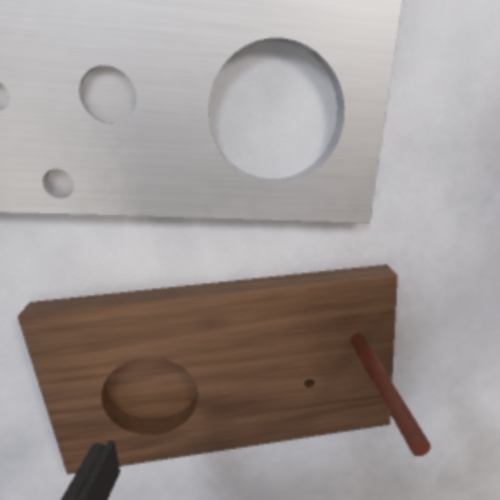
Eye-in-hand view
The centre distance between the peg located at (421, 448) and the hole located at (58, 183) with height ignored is 13.6 cm.
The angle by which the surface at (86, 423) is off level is 0 degrees.
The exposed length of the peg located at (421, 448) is 6.7 cm.
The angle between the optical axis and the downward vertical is 20 degrees.
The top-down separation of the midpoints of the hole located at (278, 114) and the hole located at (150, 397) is 13.0 cm.
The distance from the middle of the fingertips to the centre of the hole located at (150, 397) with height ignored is 7.2 cm.
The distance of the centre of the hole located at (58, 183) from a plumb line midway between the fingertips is 9.6 cm.
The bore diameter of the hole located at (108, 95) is 1.9 cm.
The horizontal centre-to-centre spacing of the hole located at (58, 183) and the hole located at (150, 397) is 9.6 cm.
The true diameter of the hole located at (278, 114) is 5.0 cm.
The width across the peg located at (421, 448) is 0.7 cm.
